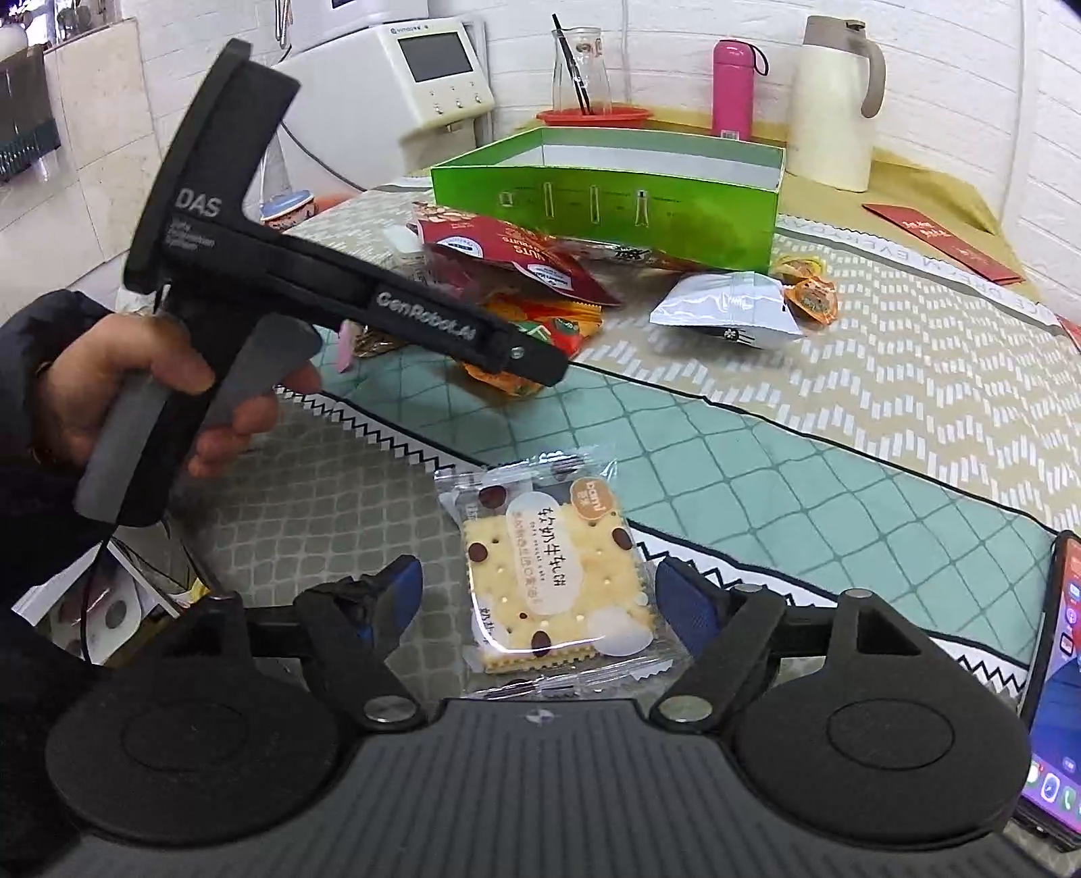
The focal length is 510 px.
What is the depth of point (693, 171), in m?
0.46
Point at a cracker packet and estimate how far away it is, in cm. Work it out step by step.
Pixel: (555, 573)
Edge pixels: (468, 586), (640, 557)
Size in pixels = sqrt((640 - 468)^2 + (586 - 557)^2) = 174 px
Actual size: about 5.1 cm
Depth = focal length * actual size / size in pixels = 510 * 5.1 / 174 = 14.9 cm
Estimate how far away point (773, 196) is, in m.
0.28
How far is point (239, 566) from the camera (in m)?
0.18
